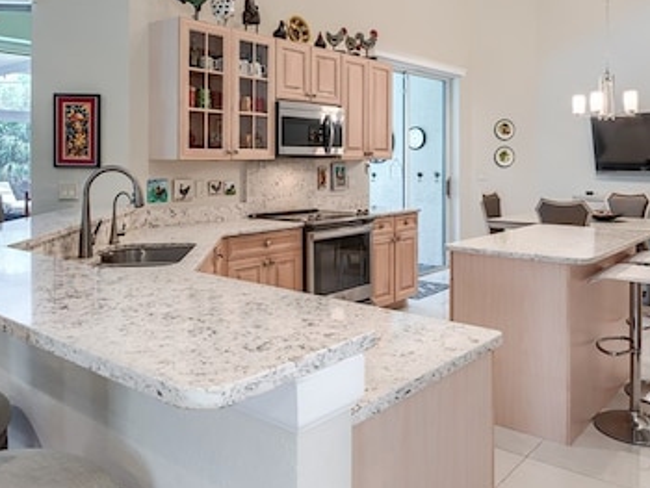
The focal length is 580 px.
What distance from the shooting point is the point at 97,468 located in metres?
1.28

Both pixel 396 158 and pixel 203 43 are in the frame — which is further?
pixel 396 158

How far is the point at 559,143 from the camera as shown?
6.89 meters

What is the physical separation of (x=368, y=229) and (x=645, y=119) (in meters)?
3.76

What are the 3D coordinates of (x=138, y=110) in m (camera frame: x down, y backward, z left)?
(-0.88, -3.74, 1.20)

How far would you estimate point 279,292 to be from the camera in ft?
4.54

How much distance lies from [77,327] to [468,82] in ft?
22.7

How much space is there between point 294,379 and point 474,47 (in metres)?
7.18

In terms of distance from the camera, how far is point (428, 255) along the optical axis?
762 cm

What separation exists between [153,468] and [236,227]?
266 cm

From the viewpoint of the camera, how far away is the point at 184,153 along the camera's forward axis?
12.4 feet

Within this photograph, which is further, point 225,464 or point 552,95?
point 552,95

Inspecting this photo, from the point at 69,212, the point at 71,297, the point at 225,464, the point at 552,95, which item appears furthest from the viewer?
the point at 552,95

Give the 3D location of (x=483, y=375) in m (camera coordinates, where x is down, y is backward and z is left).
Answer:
(0.30, -1.37, -0.37)

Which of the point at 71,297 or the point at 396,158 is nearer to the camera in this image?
the point at 71,297

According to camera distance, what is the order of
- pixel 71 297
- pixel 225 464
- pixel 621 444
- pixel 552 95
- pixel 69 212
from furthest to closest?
pixel 552 95
pixel 69 212
pixel 621 444
pixel 71 297
pixel 225 464

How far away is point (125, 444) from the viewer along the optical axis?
55.3 inches

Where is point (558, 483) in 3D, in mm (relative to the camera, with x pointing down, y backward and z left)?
(989, -2522, -986)

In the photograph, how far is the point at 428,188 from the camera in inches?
294

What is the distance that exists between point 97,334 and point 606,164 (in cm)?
663

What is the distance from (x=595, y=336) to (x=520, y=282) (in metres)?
0.56

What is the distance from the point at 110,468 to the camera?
4.80ft

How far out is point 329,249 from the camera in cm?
439
